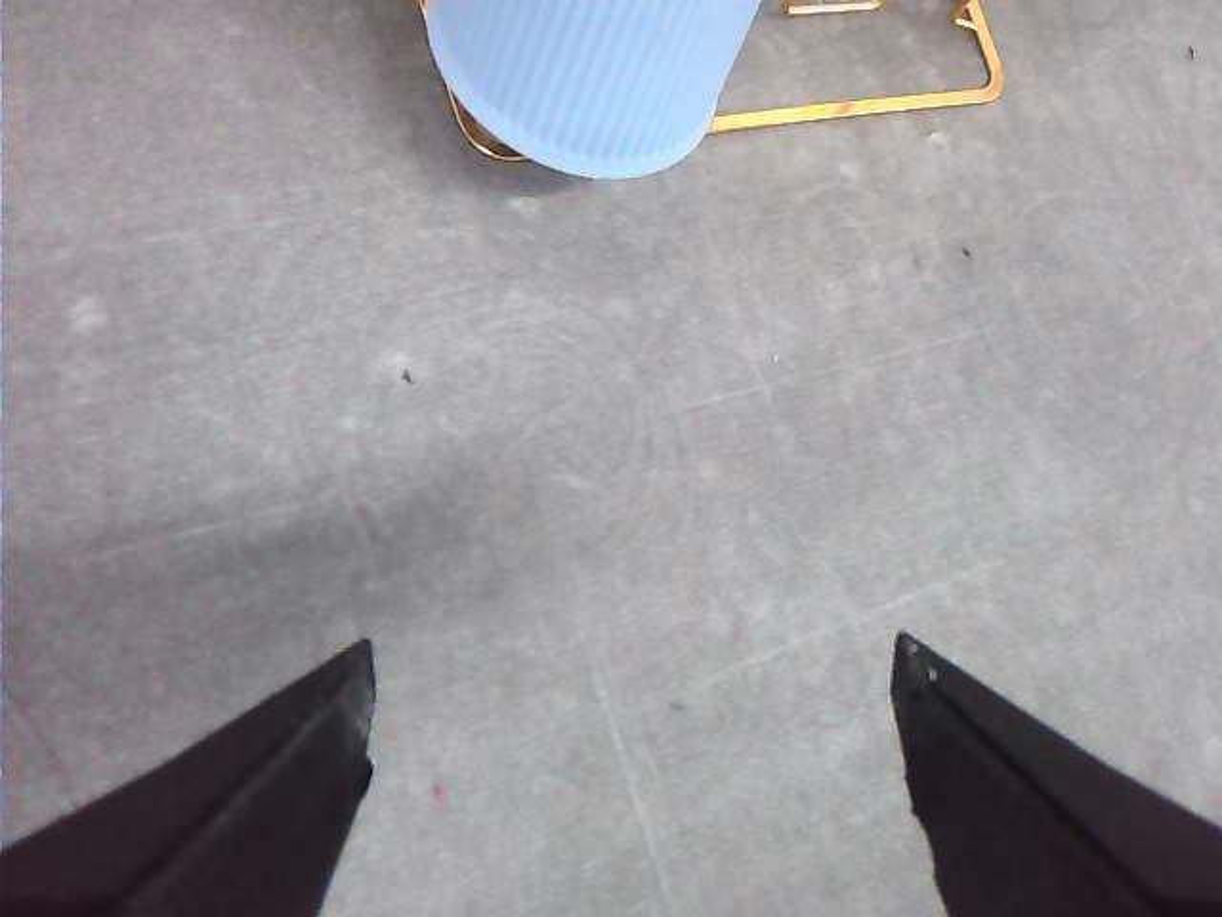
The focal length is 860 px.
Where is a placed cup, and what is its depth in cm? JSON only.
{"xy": [581, 75], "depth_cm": 21.0}
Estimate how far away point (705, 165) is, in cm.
30.6
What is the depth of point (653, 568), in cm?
26.1
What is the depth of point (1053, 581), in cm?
30.9
